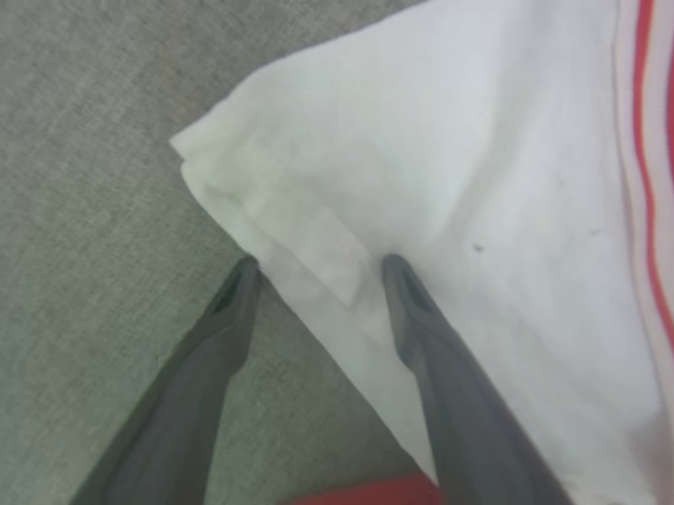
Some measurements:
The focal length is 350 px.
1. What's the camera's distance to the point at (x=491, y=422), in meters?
0.061 meters.
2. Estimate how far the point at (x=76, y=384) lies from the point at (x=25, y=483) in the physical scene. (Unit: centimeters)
3.0 centimeters.
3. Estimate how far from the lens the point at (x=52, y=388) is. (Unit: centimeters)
8.9 centimeters.
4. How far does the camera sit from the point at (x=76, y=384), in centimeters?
8.9 centimeters.
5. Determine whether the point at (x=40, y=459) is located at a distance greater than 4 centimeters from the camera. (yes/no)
Yes.
